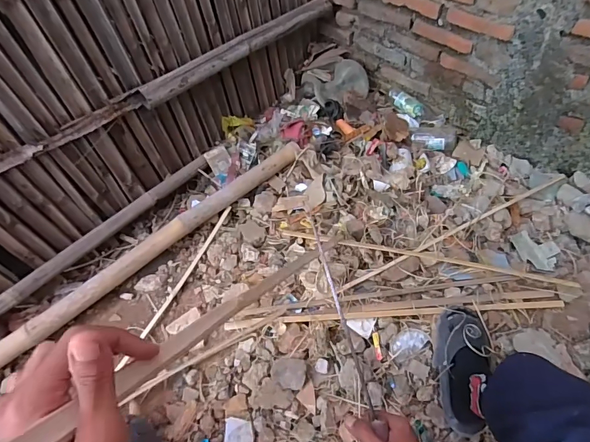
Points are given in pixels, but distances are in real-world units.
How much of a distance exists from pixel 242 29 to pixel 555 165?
3.734 ft

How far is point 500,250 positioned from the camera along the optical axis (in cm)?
111.0

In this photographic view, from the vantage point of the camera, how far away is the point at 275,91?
1589mm

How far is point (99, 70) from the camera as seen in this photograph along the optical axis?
1.074 meters

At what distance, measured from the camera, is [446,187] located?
127.0 cm

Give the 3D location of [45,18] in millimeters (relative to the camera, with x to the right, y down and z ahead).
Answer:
(-556, -457, 943)

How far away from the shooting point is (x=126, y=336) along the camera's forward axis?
0.293 metres

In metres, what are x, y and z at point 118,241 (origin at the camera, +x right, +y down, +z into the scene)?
(-0.568, 0.068, 1.324)

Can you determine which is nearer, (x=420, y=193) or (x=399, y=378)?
(x=399, y=378)

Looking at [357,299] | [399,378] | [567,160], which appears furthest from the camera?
[567,160]

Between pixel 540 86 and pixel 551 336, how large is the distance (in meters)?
0.724

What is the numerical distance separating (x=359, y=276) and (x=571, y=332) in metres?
0.584

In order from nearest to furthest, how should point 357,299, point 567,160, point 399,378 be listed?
point 399,378 → point 357,299 → point 567,160

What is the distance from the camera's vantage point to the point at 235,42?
129.8 centimetres

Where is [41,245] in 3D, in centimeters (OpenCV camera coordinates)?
(-71.2, 7.0, 117.3)

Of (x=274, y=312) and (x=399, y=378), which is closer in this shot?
(x=399, y=378)

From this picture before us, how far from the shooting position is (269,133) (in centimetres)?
145.0

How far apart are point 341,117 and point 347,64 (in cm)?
23.5

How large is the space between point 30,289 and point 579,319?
151.2 cm

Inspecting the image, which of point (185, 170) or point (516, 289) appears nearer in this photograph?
point (516, 289)

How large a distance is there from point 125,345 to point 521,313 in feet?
3.445

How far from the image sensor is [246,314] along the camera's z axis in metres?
1.095

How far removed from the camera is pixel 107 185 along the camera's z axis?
122.2 cm
